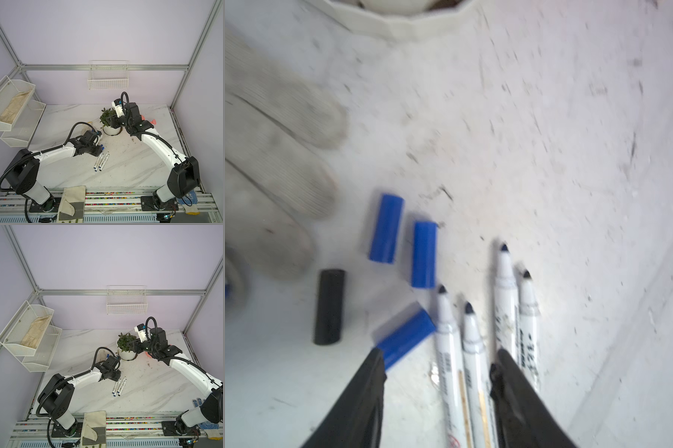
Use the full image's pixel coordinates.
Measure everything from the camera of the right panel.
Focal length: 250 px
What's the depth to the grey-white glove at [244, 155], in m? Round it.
0.13 m.

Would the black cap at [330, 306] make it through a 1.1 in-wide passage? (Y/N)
Y.

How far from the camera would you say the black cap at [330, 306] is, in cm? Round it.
13 cm.

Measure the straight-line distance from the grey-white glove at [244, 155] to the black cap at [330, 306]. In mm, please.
83 mm.

